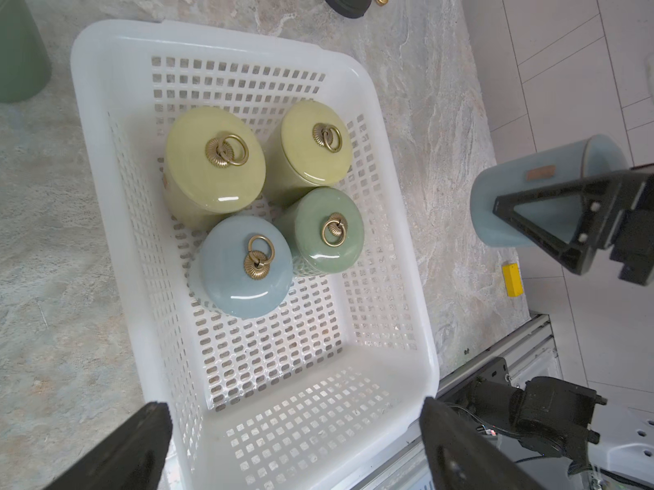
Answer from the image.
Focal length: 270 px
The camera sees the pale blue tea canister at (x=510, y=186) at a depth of 27 centimeters.
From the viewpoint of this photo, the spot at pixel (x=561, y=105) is 63 centimeters away.
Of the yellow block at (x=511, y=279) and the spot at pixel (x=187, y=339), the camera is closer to the spot at pixel (x=187, y=339).
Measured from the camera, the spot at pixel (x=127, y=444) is 7 centimeters away.
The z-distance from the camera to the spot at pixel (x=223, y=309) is 20 centimeters.
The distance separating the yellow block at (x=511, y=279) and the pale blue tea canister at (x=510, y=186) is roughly 39 centimeters.
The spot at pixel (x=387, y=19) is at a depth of 49 centimeters.
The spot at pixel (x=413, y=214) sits 47 centimeters from the camera.
